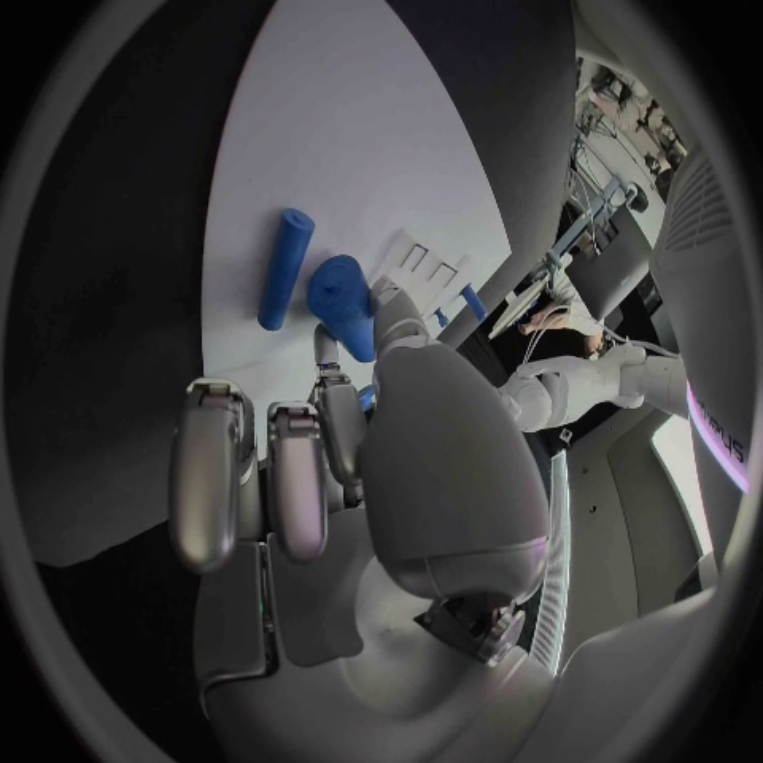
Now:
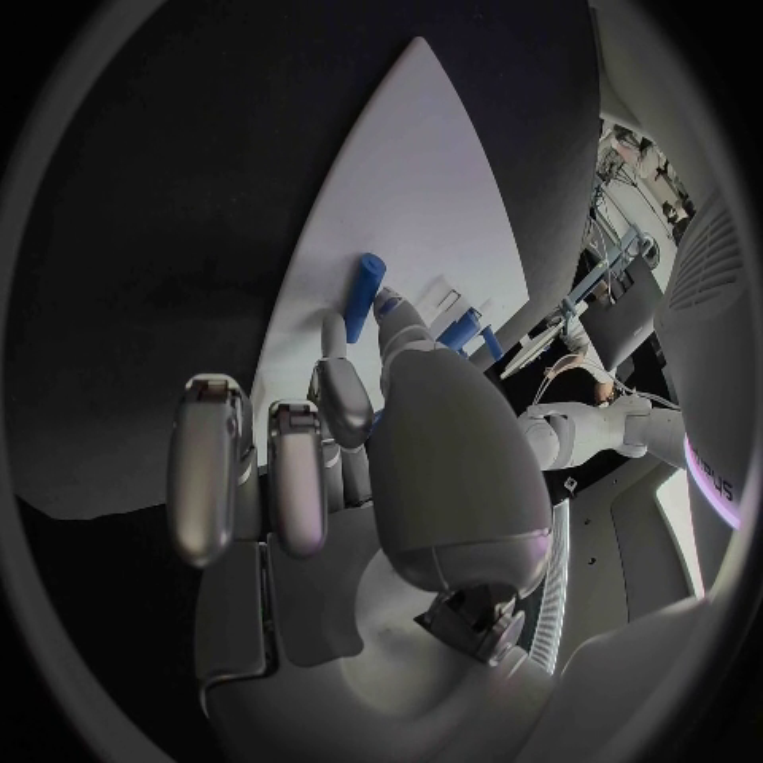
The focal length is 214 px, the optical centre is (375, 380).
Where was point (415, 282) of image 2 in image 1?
[370, 241]
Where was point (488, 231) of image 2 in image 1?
[455, 172]
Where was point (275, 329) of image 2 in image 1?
[209, 326]
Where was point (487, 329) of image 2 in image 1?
[467, 289]
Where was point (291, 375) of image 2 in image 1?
[244, 372]
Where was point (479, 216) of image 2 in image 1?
[440, 153]
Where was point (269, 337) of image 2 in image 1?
[204, 337]
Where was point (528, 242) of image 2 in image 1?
[505, 186]
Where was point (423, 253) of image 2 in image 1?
[373, 204]
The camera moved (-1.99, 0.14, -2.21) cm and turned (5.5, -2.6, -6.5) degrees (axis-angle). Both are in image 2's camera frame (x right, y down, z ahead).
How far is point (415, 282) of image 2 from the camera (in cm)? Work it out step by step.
Match in image 1: (370, 241)
Lens distortion: too large to triangulate
Estimated depth ≈ 14.9 cm
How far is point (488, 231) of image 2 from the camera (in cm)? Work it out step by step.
Match in image 1: (455, 172)
Lens distortion: too large to triangulate
Estimated depth ≈ 14.1 cm
